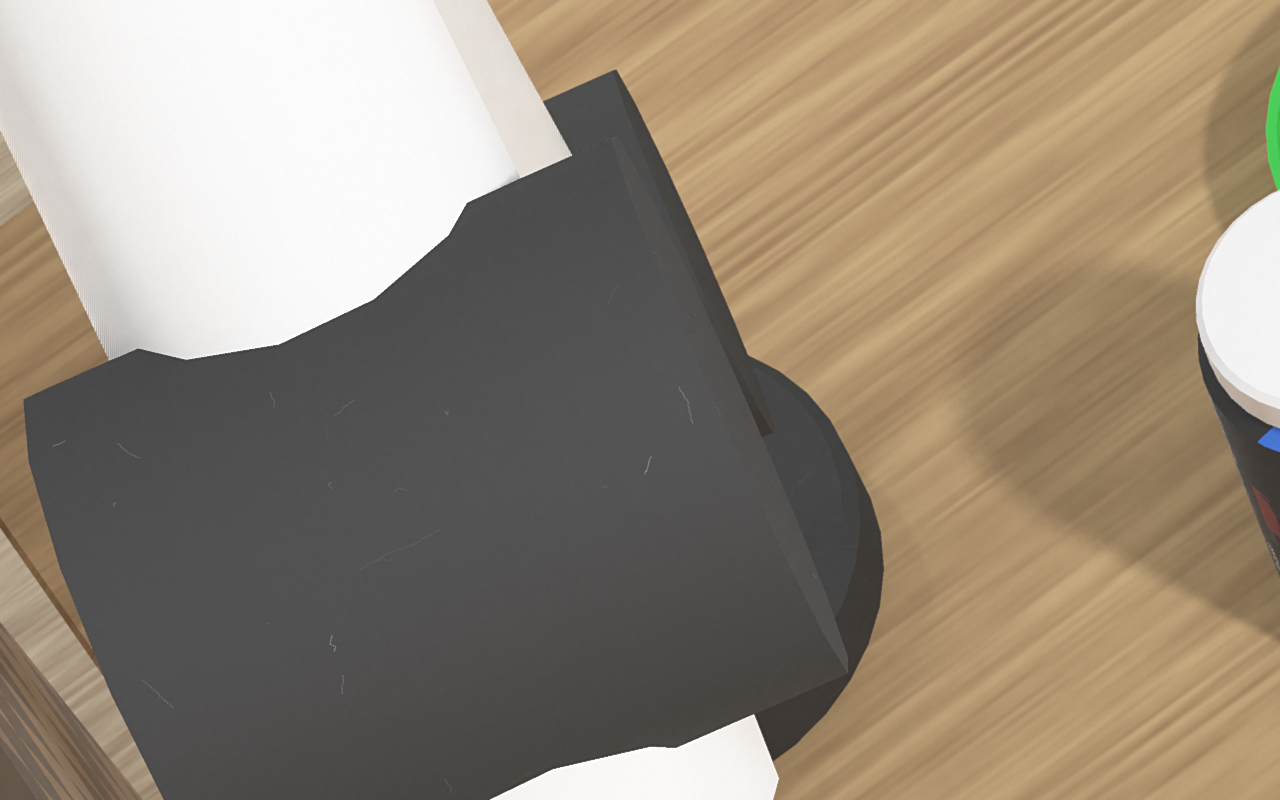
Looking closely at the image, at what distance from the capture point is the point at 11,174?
108.55 inches

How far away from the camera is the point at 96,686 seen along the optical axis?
2.580 metres

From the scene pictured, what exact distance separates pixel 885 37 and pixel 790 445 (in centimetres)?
16.6

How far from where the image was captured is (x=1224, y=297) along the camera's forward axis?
1.379m

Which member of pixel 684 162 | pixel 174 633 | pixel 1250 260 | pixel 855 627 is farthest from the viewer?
pixel 684 162

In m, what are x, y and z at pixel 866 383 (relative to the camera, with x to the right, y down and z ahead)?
(0.066, -0.005, 1.576)

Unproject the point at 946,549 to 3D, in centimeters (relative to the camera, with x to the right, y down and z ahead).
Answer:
(8.7, 4.3, 153.9)

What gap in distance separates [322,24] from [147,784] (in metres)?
1.612

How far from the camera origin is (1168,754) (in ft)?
4.872

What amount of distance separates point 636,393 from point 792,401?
24.25 inches

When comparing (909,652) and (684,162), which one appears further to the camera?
(684,162)

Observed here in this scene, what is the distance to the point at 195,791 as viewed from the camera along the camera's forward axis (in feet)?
3.062

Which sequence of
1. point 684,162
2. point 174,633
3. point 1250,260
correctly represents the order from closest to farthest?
point 174,633, point 1250,260, point 684,162

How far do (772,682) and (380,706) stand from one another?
72 mm

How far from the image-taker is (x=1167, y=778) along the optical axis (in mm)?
1481

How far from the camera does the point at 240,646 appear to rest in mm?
927

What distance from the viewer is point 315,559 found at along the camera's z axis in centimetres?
92.6

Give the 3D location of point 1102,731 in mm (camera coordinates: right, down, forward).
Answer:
(128, 92, 1495)

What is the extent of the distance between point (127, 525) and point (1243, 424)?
509 mm

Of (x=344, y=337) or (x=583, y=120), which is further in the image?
(x=583, y=120)

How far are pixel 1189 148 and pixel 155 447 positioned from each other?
0.696 metres

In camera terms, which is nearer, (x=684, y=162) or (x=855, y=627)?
(x=855, y=627)

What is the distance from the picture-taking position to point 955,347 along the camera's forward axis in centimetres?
157.3
